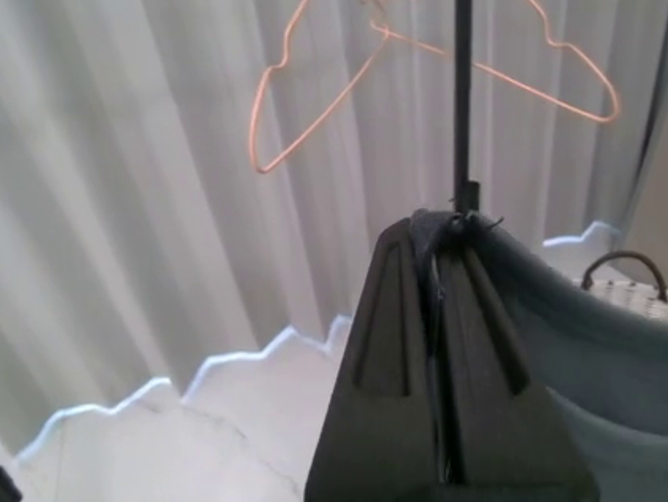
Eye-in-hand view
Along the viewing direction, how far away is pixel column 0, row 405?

Seen from the camera, pixel column 0, row 405 lies at a depth of 129.8 centimeters.

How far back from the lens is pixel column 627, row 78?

The camera depth at pixel column 627, row 78 is 149.4 centimeters.

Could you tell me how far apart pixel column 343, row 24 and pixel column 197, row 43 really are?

Pixel column 197, row 43 lies at a distance from pixel column 343, row 24 of about 31.2 centimeters.

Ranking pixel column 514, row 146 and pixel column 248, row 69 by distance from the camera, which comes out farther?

Between pixel column 514, row 146 and pixel column 248, row 69, the greater distance from the camera belongs to pixel column 514, row 146.

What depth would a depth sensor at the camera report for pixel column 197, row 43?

The distance from the camera to pixel column 197, row 43 is 107.2 centimeters.

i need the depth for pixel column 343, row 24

From the lens, pixel column 343, row 24 is about 112.6 centimeters away.

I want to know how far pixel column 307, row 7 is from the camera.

In this image, the depth of pixel column 307, row 7 is roughly 109.4 centimeters.

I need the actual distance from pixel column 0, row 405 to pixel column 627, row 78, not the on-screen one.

A straight line from pixel column 0, row 405 to pixel column 627, row 78 would be 192.5 centimeters long.

